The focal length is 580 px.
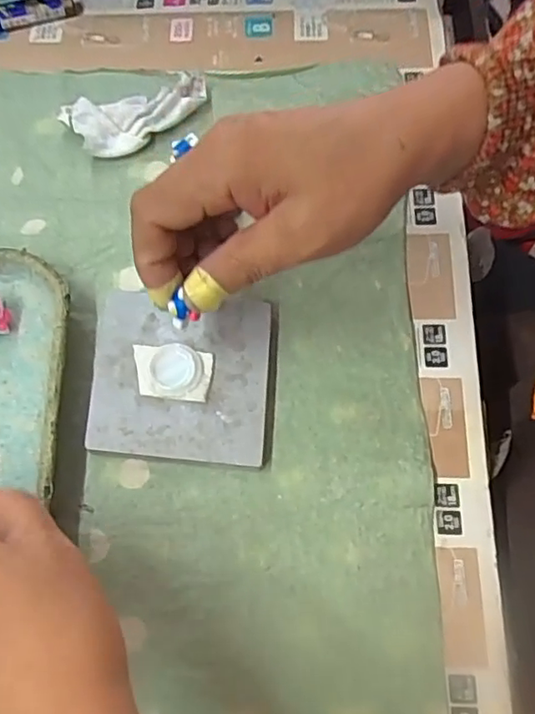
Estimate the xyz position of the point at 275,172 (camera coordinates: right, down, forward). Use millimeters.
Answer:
(2, -72, 257)

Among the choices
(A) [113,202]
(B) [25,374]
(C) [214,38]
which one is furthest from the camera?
(C) [214,38]

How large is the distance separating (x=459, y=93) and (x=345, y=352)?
0.135 metres

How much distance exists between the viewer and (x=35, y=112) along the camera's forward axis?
41.1 centimetres

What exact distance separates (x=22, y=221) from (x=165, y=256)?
153 millimetres

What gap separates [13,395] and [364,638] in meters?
0.231

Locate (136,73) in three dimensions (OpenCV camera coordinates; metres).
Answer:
(-0.094, -0.191, 0.438)

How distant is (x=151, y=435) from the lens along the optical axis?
311mm

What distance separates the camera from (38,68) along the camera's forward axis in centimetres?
43.8

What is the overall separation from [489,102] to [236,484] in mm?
209

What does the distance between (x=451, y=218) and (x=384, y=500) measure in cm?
18.4

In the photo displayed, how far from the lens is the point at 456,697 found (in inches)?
10.52

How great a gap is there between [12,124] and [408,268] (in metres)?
0.277

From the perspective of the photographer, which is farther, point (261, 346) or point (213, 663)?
point (261, 346)

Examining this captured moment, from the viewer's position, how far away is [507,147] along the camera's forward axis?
0.289m

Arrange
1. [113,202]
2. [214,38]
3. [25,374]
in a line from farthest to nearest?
1. [214,38]
2. [113,202]
3. [25,374]

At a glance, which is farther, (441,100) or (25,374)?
(25,374)

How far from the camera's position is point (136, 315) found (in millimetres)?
342

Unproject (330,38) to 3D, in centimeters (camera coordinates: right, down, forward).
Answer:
(4.1, -21.5, 45.7)

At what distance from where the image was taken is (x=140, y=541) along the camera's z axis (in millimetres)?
293

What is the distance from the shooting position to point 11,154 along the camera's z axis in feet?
1.306

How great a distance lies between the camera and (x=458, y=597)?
0.947 feet

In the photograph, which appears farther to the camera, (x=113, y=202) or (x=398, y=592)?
(x=113, y=202)
